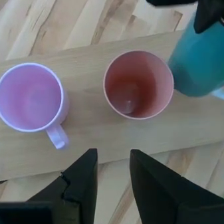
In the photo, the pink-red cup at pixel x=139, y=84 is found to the right of the gripper.
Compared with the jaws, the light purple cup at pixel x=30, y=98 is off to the left.
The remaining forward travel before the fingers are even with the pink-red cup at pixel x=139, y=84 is 24.8 cm.
